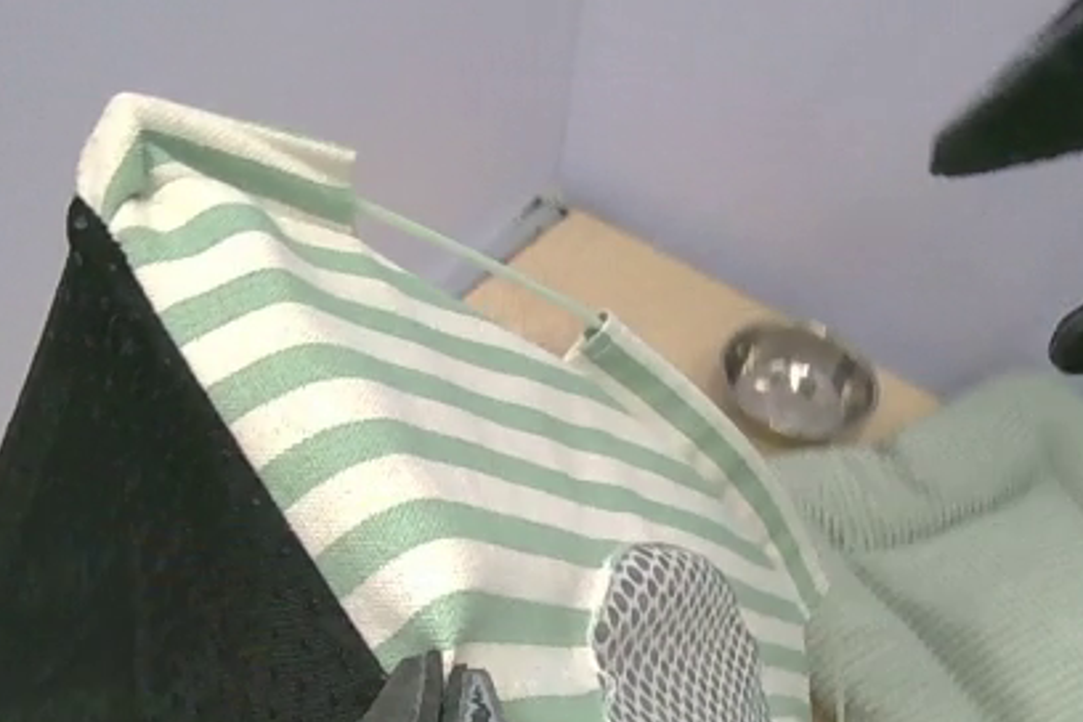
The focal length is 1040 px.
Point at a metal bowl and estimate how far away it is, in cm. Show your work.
Pixel: (797, 375)
Endpoints: (726, 348), (866, 418)
Size in the image = √((866 − 726)² + (418 − 348)²) = 157 px
Real size ≈ 11.6 cm
Depth = focal length × real size ÷ size in the image = 1040 × 11.6 ÷ 157 = 76.8 cm
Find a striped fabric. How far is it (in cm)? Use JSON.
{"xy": [431, 423], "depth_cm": 19.1}
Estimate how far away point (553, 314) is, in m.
0.837
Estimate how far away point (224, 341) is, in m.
0.187
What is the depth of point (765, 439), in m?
0.761
